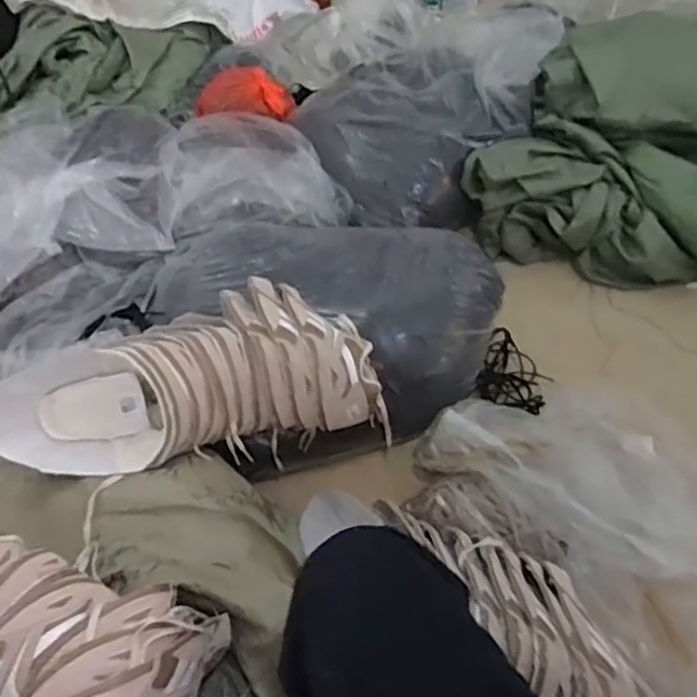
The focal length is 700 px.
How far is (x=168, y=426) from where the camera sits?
0.884 metres

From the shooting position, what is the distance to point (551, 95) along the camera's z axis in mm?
1377

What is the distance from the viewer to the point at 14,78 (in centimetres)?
157.2

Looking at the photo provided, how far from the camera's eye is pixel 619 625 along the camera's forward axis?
0.874m

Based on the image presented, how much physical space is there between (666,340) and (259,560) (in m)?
0.855

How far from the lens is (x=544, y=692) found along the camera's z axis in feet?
2.471

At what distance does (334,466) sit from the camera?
3.817ft

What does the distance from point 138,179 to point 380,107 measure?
484mm

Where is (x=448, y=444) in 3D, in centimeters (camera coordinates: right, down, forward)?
(14.9, 14.3, 104.0)

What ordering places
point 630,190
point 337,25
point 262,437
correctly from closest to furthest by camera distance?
1. point 262,437
2. point 630,190
3. point 337,25

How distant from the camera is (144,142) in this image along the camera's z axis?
1.375 metres

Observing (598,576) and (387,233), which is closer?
(598,576)

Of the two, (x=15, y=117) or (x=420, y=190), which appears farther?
(x=15, y=117)

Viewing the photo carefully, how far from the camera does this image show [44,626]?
2.143 ft

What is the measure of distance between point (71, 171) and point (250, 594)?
2.948ft

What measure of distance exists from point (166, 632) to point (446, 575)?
25.9 cm

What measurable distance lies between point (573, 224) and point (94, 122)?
976 mm

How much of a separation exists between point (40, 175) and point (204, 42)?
0.706 metres

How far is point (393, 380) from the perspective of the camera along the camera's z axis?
1082 millimetres

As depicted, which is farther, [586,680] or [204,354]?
[204,354]

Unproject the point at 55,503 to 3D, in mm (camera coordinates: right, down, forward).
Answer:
(-366, 193, 874)

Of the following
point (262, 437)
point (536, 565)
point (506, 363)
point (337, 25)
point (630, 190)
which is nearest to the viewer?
point (536, 565)

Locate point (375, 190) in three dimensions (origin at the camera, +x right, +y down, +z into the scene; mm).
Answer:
(53, -309, 1378)
